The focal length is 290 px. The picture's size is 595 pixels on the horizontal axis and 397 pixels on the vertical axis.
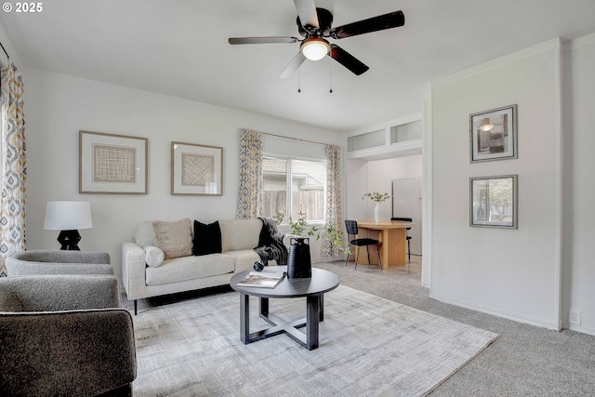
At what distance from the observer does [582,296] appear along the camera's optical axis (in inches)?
104

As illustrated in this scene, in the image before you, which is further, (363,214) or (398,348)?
(363,214)

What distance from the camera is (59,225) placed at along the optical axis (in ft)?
9.55

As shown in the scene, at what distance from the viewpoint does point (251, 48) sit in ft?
9.29

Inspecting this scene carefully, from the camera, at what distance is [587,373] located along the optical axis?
2.00 m

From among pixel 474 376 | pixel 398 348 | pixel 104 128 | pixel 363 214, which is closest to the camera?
pixel 474 376

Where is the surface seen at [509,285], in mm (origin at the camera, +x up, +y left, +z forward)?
(-899, -2186, 2975)

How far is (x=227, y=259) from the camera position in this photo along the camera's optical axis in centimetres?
363

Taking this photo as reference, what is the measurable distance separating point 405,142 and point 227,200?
3163mm

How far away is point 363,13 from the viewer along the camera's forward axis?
7.57 feet

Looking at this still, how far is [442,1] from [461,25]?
0.43 metres

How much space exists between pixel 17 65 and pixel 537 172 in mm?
5395

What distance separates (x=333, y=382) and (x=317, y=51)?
2343 millimetres

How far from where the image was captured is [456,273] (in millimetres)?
3420

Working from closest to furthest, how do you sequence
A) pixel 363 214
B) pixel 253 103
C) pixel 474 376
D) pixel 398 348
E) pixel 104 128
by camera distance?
pixel 474 376
pixel 398 348
pixel 104 128
pixel 253 103
pixel 363 214

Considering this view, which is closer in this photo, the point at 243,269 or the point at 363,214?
the point at 243,269

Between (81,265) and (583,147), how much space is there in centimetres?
434

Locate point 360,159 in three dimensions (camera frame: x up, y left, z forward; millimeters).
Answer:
(840, -1350, 6219)

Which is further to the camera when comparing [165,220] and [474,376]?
[165,220]

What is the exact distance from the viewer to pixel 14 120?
2.78m

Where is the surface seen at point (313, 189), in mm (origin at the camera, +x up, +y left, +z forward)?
(187, -328, 5828)

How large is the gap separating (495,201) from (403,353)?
1938mm

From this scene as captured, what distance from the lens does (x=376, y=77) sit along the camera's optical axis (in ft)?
11.4
